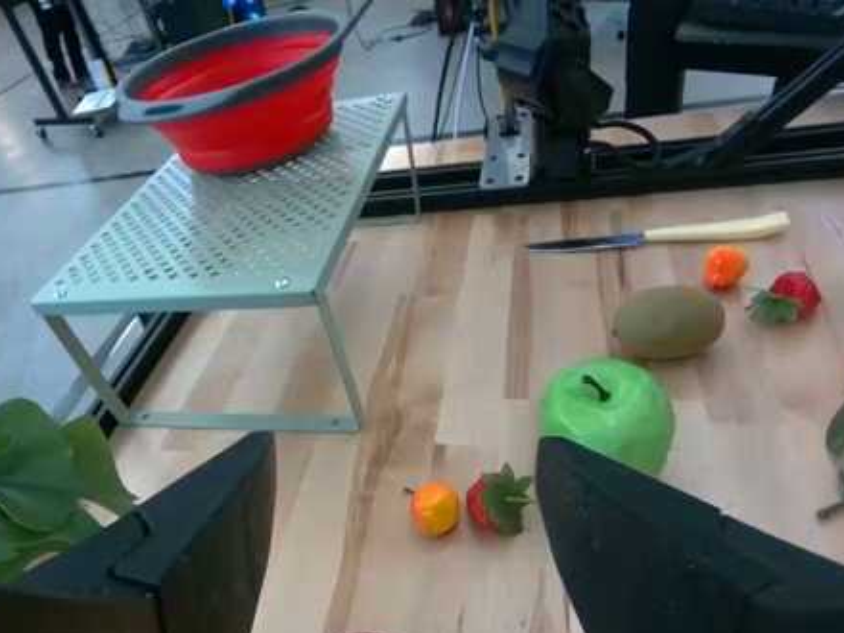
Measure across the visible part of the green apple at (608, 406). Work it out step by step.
Actual span ≈ 7.1 cm
Edge pixels: (547, 385), (673, 430)
Span in pixels = √((673 - 547)² + (430 - 385)²) = 134 px
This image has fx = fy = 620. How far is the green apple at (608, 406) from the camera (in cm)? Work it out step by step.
Depth = focal length × actual span / span in pixels = 620 × 7.1 / 134 = 32.9 cm
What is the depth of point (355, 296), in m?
0.588
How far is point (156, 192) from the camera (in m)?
0.529
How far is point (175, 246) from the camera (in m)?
0.447
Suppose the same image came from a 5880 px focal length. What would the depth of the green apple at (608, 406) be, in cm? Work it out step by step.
Depth = focal length × actual span / span in pixels = 5880 × 7.1 / 134 = 311.6 cm
